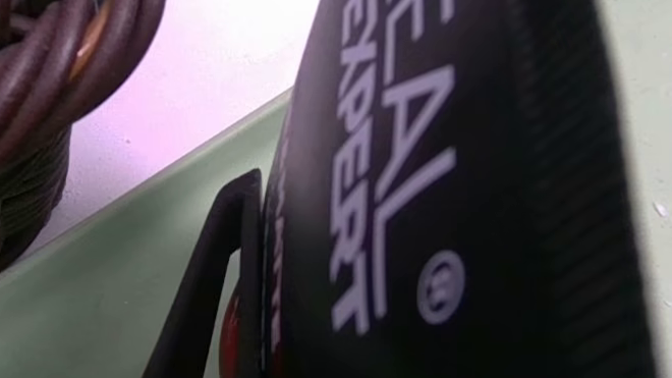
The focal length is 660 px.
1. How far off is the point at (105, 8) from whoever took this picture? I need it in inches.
3.0 in
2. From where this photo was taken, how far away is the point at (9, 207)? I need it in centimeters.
12.2 cm
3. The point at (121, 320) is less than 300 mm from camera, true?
Yes
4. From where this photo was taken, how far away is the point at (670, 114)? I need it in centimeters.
19.2 cm
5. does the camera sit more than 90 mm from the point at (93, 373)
Yes
